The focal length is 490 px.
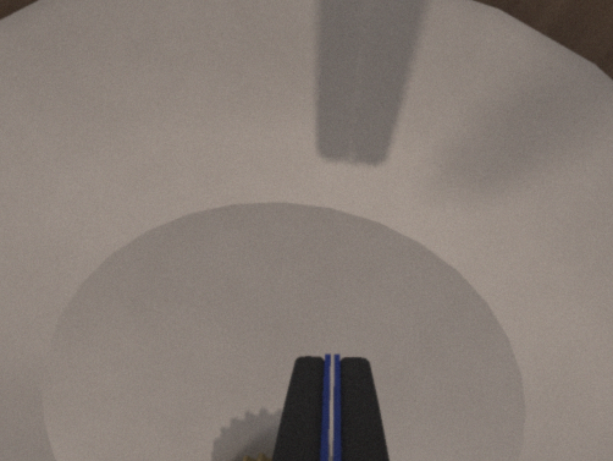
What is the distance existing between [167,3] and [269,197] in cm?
5.3

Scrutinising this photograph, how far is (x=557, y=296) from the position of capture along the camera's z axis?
13.3cm

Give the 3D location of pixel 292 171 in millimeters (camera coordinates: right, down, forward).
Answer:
(-4, -15, 129)

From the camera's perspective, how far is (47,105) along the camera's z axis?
0.117m

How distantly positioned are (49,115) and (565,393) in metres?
0.159

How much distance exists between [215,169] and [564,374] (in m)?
0.116

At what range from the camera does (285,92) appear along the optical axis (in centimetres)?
11.5

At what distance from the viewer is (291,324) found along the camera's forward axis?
14.7 centimetres

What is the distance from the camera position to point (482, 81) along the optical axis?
10.6 cm

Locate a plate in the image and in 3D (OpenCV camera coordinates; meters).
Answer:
(311, 219), at (0.002, -0.003, 0.136)

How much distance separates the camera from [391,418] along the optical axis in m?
0.156

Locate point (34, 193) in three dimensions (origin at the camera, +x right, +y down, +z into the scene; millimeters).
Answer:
(-70, -10, 131)

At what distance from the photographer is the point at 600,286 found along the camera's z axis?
127 millimetres

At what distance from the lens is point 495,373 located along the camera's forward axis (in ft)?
0.485
